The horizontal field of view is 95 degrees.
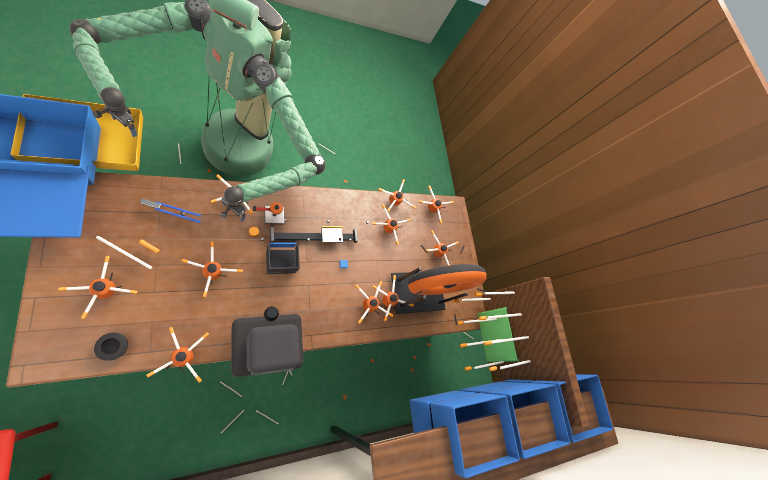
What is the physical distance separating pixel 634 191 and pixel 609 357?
104.1cm

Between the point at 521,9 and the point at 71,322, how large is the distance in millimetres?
3655

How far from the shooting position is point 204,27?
6.131 feet

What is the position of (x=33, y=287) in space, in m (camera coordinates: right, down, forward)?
(-1.548, 0.210, 1.556)

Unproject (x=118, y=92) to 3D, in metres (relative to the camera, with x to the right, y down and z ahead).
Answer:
(-1.160, -0.644, 1.539)

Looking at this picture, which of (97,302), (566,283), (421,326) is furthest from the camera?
(566,283)

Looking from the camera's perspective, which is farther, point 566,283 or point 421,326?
point 566,283

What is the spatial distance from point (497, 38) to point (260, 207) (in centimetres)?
265.5

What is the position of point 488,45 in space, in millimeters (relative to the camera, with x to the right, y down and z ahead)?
(972, -1810, 3278)

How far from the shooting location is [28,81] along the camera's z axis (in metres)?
2.504

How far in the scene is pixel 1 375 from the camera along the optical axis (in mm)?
1984

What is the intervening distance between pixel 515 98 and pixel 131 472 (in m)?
3.747

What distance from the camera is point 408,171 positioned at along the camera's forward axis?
3.593 metres

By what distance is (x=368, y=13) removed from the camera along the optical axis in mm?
3871

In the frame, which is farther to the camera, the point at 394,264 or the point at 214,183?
the point at 394,264

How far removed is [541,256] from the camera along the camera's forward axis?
2.713 metres

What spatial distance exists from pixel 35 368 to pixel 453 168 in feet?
11.291

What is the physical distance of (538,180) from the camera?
8.999 feet

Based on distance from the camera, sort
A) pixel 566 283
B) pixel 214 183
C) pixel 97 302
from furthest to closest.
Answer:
pixel 566 283
pixel 214 183
pixel 97 302

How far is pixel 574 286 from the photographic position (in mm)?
2454

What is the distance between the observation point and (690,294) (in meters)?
1.840

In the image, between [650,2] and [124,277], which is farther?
[650,2]

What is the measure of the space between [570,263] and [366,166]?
195.7cm
